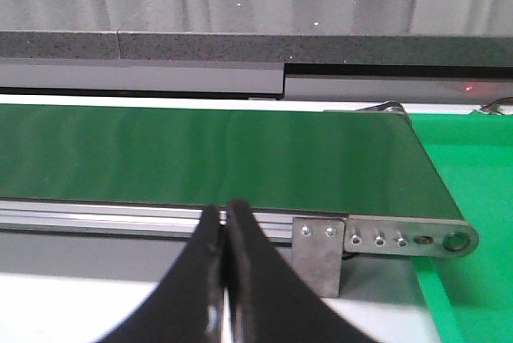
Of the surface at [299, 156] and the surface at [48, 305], the surface at [48, 305] is lower.
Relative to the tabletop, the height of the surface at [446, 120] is 3 centimeters.
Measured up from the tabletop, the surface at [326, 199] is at 7 centimeters.
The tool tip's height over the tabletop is 18 centimeters.
